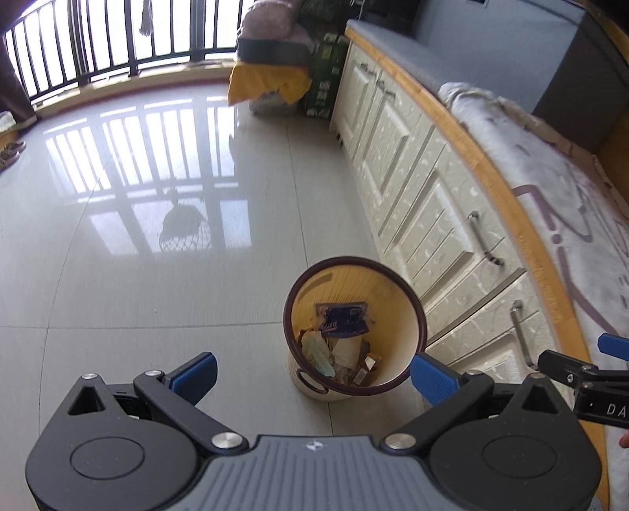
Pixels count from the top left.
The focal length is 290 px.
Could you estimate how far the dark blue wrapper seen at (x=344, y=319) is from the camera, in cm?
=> 61.7 cm
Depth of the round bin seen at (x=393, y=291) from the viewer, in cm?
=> 54.0 cm
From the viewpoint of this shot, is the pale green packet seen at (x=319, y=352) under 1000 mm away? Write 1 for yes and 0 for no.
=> 1
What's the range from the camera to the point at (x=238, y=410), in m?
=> 0.600 m
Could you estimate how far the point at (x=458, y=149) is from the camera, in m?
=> 0.405 m
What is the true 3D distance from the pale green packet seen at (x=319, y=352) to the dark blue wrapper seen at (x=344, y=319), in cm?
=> 9.6 cm
